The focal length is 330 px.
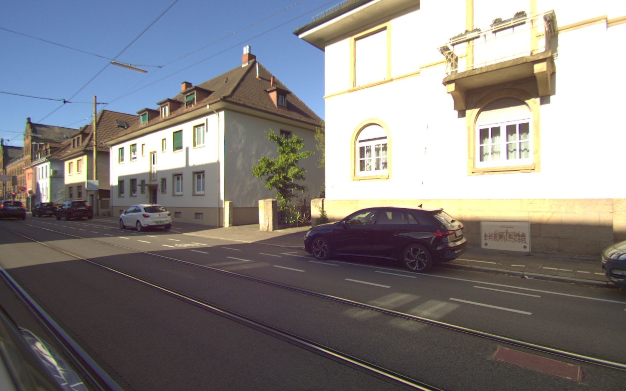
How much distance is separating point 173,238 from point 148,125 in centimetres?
1566

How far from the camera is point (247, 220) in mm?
19735

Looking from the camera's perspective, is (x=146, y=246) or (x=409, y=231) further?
(x=146, y=246)

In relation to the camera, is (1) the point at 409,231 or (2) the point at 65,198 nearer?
(1) the point at 409,231

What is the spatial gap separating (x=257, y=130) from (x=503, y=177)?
1467 centimetres

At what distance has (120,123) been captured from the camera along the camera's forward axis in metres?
41.5

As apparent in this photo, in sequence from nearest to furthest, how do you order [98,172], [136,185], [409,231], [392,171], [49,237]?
1. [409,231]
2. [392,171]
3. [49,237]
4. [136,185]
5. [98,172]

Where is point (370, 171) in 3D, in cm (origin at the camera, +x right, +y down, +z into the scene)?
(249, -88, 1292)

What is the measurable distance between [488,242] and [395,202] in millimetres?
3163

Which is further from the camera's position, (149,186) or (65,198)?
(65,198)

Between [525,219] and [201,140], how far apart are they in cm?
1769

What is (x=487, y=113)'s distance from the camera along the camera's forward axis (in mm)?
9549

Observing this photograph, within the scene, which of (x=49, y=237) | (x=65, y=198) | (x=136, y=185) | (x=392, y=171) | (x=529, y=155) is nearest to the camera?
(x=529, y=155)

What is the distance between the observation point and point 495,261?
8.31 m

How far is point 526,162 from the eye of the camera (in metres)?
8.88

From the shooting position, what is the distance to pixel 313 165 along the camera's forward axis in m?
24.5

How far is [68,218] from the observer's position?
26.6 meters

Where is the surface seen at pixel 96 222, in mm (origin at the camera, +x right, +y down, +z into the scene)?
(-17492, 2271, 26843)

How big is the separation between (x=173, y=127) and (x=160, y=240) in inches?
441

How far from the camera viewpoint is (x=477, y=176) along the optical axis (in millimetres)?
9513

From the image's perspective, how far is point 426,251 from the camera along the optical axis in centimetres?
703

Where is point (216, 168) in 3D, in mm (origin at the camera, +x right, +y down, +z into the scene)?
(-5274, -1419, 18756)

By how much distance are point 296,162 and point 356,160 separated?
416cm
